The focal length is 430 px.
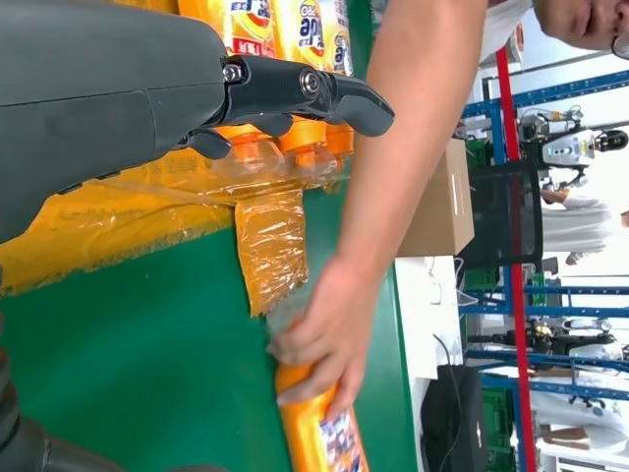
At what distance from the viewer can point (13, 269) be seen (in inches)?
8.72

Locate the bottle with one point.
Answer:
(320, 434)

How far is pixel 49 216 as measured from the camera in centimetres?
24.5

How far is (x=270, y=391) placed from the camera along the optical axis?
1.461 ft

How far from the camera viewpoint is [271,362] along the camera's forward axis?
44.5 centimetres
